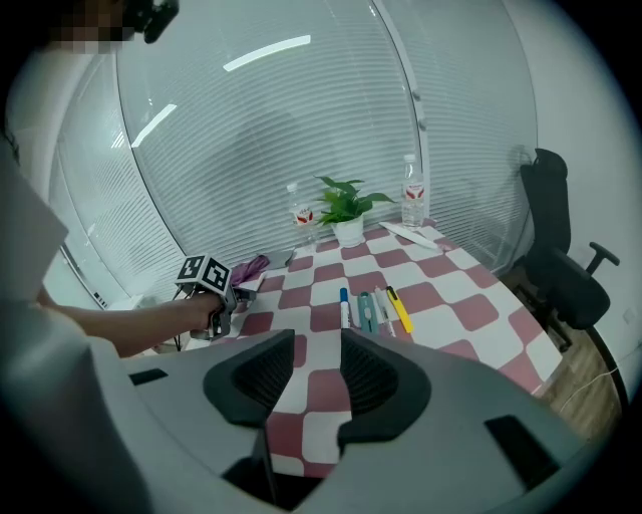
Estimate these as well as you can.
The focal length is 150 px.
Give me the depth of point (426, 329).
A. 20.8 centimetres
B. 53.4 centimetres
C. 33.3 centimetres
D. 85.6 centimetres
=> A
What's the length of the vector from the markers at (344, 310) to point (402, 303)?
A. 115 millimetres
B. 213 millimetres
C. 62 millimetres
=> A
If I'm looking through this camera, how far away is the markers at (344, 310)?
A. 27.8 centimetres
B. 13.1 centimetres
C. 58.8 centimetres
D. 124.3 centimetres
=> A
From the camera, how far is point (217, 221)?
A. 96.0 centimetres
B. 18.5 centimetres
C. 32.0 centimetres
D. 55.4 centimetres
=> D
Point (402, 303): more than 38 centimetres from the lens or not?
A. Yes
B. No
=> B
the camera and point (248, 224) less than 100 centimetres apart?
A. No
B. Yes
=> B
